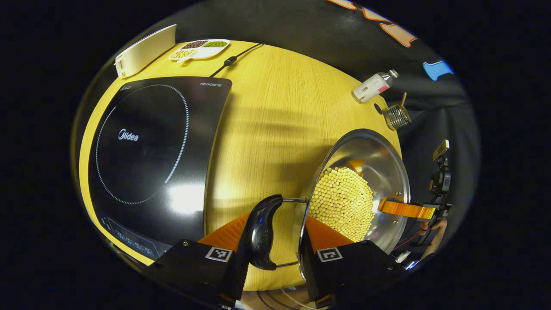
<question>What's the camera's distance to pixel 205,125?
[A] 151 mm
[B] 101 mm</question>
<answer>[A] 151 mm</answer>
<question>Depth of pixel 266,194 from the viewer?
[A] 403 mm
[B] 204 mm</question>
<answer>[B] 204 mm</answer>
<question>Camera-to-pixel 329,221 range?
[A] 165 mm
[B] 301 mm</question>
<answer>[A] 165 mm</answer>
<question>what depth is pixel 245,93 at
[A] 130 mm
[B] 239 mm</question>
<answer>[B] 239 mm</answer>
